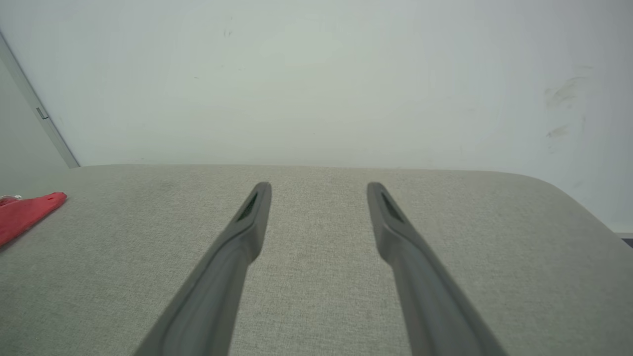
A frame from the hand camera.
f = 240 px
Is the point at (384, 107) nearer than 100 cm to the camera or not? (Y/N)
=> Y.
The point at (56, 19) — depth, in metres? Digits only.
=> 0.556
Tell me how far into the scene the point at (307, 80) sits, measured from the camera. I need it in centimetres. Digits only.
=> 55.3
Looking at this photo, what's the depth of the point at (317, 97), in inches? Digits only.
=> 22.4
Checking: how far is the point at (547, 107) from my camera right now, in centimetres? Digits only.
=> 50.8
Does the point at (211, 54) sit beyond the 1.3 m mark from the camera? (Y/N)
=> N.
